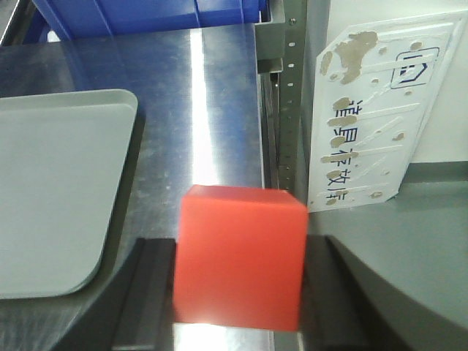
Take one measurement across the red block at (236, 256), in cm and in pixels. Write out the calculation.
Real size ≈ 3.3 cm
Edges: (176, 251), (303, 262)
Apparent size = √((303 − 176)² + (262 − 251)²) = 127 px
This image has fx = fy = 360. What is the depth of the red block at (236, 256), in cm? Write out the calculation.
Distance = focal length × real size / apparent size = 360 × 3.3 / 127 = 9.4 cm
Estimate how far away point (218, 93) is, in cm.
42.9
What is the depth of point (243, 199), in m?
0.096
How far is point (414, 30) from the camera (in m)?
0.748
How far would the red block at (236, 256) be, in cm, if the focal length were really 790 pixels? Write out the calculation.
Distance = focal length × real size / apparent size = 790 × 3.3 / 127 = 20.5 cm
